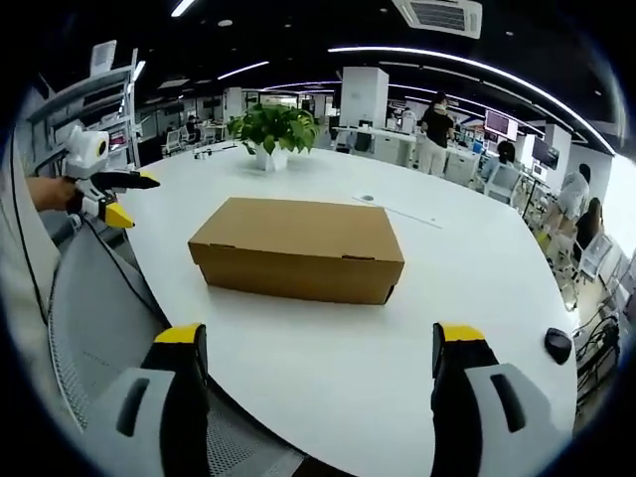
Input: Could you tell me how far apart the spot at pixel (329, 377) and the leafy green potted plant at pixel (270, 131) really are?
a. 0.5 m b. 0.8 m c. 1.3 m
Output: b
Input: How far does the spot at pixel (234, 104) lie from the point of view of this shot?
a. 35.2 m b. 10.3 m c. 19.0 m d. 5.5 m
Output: d
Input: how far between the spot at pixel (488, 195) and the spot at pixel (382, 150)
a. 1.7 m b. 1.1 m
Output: a
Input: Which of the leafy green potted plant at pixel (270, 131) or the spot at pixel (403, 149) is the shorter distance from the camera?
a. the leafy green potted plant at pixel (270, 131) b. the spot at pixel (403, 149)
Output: a
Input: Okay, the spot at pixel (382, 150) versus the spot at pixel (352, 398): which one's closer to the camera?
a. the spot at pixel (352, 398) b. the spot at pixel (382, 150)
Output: a
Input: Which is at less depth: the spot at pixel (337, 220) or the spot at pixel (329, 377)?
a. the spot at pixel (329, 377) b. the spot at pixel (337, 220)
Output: a
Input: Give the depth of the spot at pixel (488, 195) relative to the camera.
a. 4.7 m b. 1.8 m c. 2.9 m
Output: b
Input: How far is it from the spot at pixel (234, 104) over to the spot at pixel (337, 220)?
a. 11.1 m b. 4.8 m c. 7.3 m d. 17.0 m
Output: c
